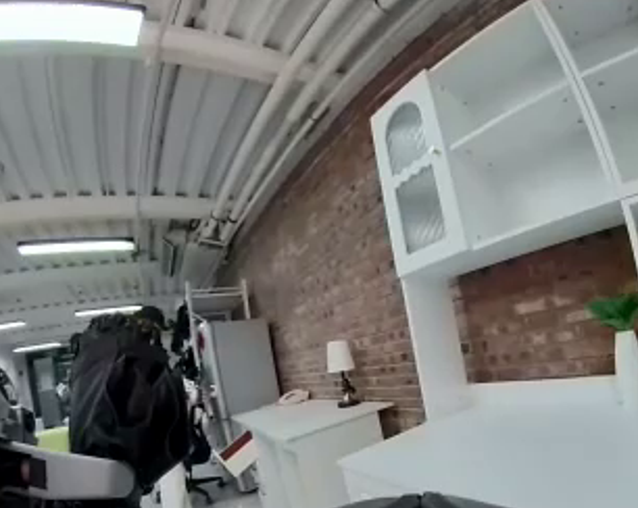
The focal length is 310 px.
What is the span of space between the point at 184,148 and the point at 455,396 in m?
2.902

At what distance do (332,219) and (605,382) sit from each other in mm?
1753

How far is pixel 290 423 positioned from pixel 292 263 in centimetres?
132.2

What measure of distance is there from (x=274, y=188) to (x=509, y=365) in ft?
8.187

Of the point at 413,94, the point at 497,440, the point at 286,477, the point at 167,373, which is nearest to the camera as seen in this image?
the point at 167,373

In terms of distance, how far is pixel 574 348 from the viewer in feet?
2.429

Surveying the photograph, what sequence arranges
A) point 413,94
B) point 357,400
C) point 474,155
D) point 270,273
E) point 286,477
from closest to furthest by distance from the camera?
point 474,155
point 413,94
point 286,477
point 357,400
point 270,273

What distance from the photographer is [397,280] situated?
1537 mm

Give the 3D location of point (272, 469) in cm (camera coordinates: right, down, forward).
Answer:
(-37.9, 133.3, 176.3)

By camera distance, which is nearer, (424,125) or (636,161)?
(636,161)

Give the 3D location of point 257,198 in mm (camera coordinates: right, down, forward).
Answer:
(-530, -477, 2889)

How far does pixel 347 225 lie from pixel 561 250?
1.273m

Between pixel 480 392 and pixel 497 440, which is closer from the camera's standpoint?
pixel 497 440

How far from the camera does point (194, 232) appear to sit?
3.950 metres

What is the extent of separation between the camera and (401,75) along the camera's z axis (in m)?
1.629

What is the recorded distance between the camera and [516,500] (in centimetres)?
31.7

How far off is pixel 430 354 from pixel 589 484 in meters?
0.715

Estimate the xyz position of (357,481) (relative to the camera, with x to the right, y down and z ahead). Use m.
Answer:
(0.067, 0.567, 0.660)

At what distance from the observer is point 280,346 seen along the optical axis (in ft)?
9.327

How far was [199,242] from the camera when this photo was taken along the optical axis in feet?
12.295

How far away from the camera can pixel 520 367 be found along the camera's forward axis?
0.901 m

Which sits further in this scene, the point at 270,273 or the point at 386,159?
the point at 270,273

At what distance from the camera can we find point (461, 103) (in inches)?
42.38
